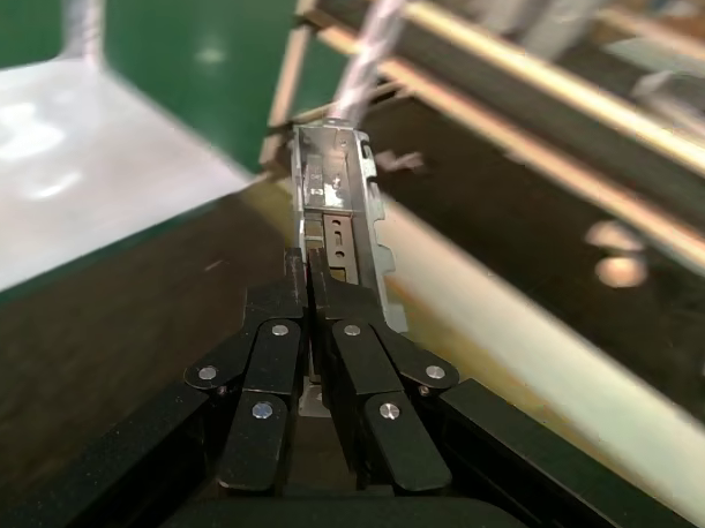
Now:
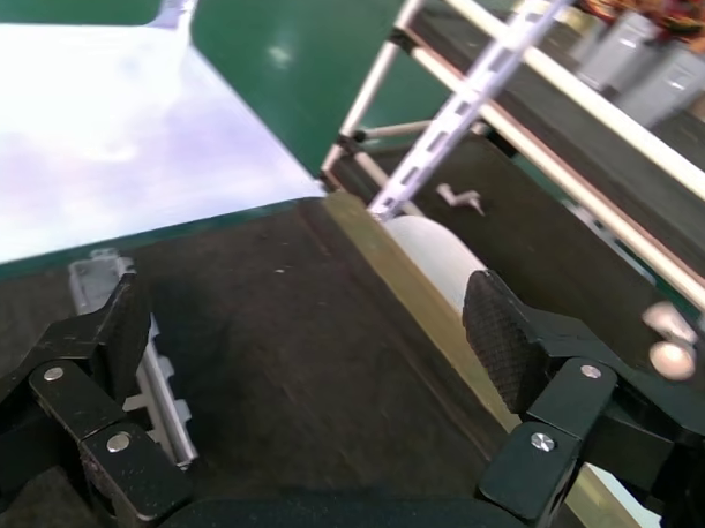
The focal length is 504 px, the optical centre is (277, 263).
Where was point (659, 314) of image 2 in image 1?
[604, 232]
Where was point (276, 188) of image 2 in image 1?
[210, 190]
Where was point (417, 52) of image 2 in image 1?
[321, 34]
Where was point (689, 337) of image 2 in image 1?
[639, 247]
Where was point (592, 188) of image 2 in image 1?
[507, 130]
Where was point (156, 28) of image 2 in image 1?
[64, 60]
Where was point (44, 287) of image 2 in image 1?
out of view
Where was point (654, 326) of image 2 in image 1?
[598, 245]
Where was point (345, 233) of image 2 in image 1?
[267, 219]
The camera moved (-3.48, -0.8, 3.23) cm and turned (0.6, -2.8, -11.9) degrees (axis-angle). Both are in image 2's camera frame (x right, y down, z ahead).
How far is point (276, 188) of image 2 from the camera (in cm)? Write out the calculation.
Match in image 1: (210, 190)
Lens distortion: small
Without the rotation = (210, 190) rotated by (-0.6, 2.8, 11.9) degrees = (251, 186)
Parallax in x = 251 − 276 = -25 px
Pixels from centre = 251 − 277 = -26 px
Depth = (focal length × move right − pixels from centre × move ahead) / parallax = (504 × (-3.48) − (-26) × 3.23) / (-25) = (-1753.92 − (-83.98)) / (-25) = -1669.94 / (-25) = 66.8 cm
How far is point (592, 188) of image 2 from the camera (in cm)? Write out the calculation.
Match in image 1: (507, 130)
Lens distortion: small
Without the rotation = (507, 130) rotated by (-0.6, 2.8, 11.9) degrees = (559, 186)
Parallax in x = 559 − 592 = -33 px
Pixels from centre = 559 − 277 = 282 px
Depth = (focal length × move right − pixels from centre × move ahead) / parallax = (504 × (-3.48) − 282 × 3.23) / (-33) = (-1753.92 − 910.86) / (-33) = -2664.78 / (-33) = 80.8 cm
